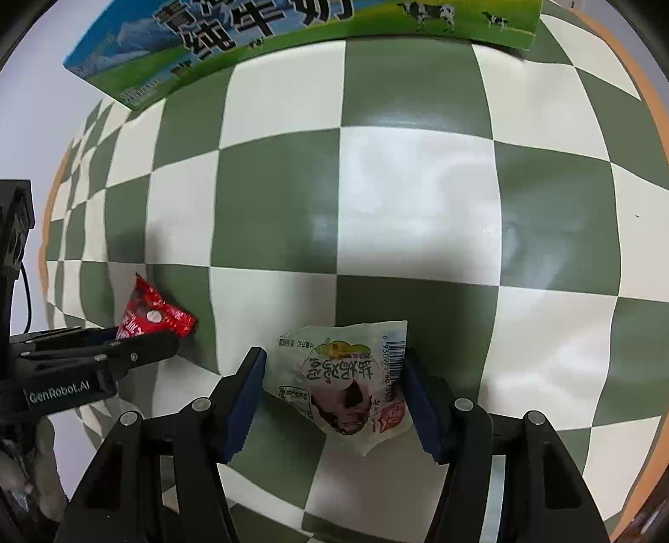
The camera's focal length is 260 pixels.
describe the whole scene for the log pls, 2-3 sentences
A wrist or gripper camera looks down at a table with a green and white checkered covering. Black jaws with blue pads are around a small pale packet, and another black gripper marked ROBOTIQ is at a small red packet on the left. Part of a blue and green box with Chinese text and cow pictures shows at the top.
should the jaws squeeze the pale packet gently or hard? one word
Gently
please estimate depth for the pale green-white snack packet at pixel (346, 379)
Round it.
11cm
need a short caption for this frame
Two grippers handling small snack packets
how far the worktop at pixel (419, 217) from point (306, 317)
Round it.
7cm
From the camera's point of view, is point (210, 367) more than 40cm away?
no
